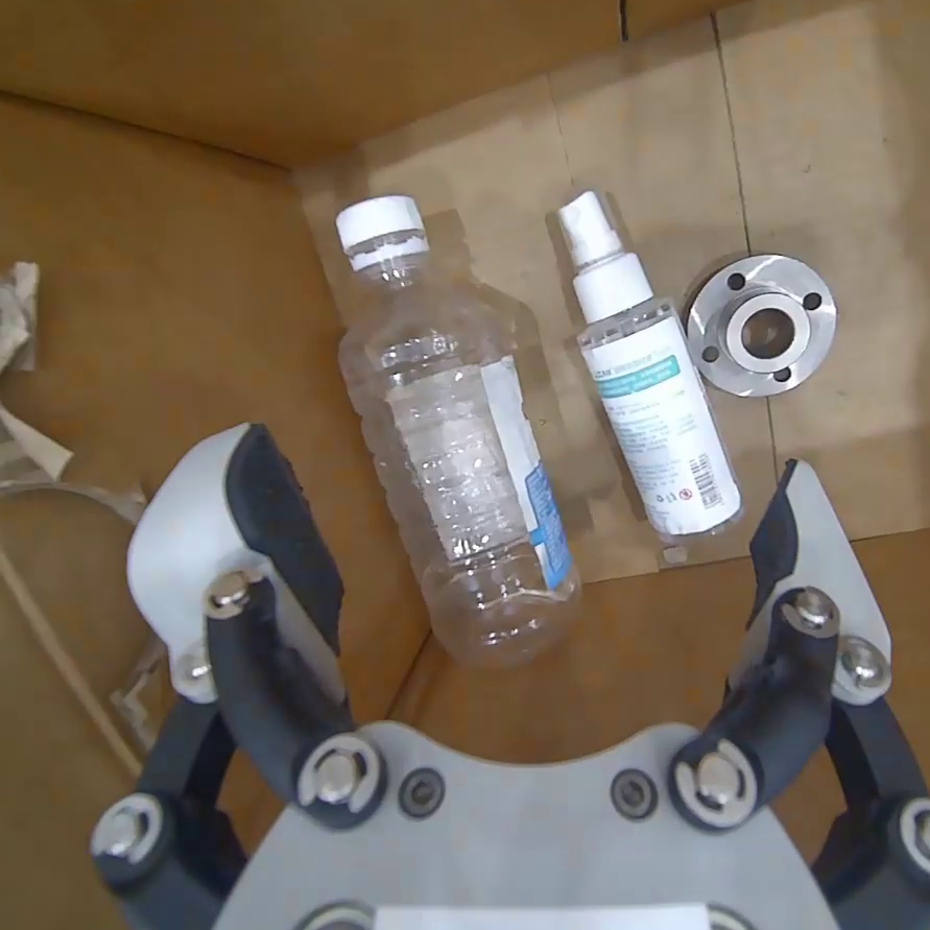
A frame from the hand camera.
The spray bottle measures 0.036m across.
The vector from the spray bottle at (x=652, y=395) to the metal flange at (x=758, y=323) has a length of 0.057m.
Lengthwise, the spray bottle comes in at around 0.135m.
